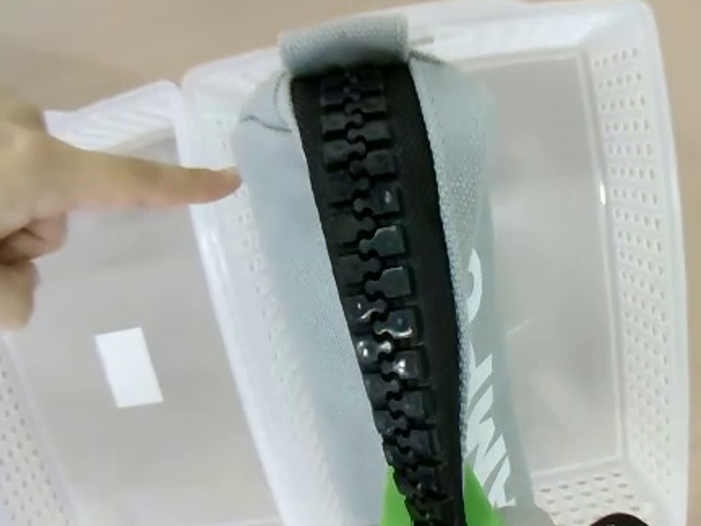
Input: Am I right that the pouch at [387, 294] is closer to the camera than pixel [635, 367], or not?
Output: yes
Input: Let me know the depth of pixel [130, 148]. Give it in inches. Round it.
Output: around 13 in
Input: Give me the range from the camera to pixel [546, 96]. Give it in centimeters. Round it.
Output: around 31 cm
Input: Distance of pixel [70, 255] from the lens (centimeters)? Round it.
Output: around 35 cm
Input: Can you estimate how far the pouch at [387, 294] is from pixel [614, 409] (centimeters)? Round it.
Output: around 29 cm
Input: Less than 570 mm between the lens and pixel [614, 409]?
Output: yes
